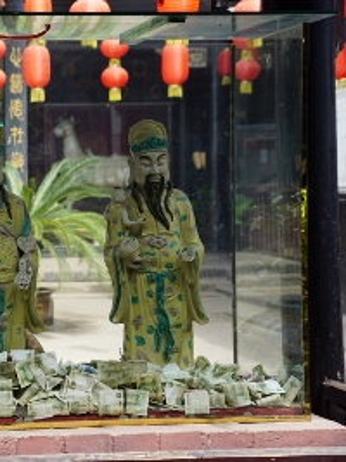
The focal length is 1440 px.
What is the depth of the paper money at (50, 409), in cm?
379.0
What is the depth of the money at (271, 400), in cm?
390.0
